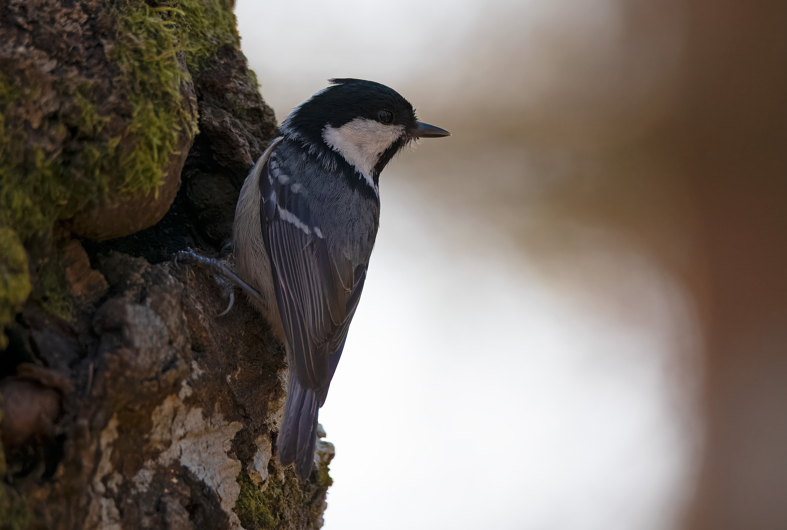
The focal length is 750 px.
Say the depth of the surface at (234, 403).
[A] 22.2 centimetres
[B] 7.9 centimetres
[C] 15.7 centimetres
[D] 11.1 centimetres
C
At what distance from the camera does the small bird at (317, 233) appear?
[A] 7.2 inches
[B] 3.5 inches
A
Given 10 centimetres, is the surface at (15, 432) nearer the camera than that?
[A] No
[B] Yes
A
